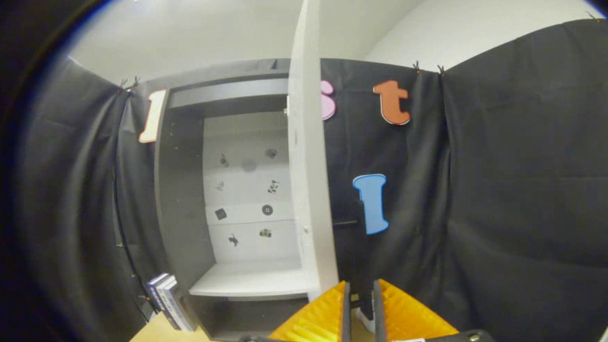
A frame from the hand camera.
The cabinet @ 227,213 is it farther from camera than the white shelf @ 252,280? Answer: yes
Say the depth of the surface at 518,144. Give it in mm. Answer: 603 mm
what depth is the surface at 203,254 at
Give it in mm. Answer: 690 mm
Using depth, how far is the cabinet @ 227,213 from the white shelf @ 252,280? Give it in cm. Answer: 31.4 cm
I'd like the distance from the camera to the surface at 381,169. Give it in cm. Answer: 103.6 cm
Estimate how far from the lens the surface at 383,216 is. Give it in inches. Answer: 40.2 in
